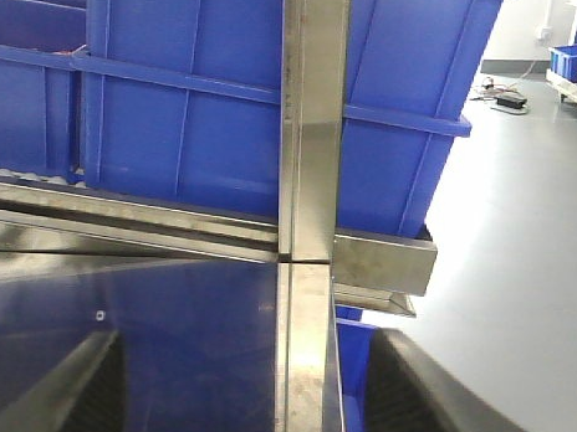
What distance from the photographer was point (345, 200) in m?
0.790

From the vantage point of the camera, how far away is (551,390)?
1789 millimetres

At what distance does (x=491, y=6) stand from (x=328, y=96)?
212 millimetres

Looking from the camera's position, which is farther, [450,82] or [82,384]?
[450,82]

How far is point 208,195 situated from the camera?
0.788 metres

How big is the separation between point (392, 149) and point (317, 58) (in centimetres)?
18.8

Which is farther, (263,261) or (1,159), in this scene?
(1,159)

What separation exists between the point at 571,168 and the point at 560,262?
3.817ft

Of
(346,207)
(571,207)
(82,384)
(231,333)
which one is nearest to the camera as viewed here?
(82,384)

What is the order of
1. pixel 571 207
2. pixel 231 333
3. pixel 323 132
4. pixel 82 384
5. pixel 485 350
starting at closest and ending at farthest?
pixel 82 384 < pixel 231 333 < pixel 323 132 < pixel 485 350 < pixel 571 207

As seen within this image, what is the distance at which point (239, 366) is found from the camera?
538mm

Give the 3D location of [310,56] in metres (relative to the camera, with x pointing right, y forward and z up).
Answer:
(0.021, 0.619, 0.160)

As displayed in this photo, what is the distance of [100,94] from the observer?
73.1cm

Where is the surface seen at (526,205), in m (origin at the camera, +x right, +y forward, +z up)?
(1.111, 2.986, 0.049)

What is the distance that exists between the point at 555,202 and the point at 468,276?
3.040 ft

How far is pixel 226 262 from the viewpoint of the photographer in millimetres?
706

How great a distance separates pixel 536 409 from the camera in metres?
1.718

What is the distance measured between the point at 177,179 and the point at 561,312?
1.777 m

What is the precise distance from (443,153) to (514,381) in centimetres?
128.1

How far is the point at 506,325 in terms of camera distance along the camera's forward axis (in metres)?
2.075

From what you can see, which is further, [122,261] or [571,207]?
[571,207]

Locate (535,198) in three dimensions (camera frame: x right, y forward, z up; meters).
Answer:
(1.181, 3.066, 0.086)

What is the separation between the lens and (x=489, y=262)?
8.106 feet
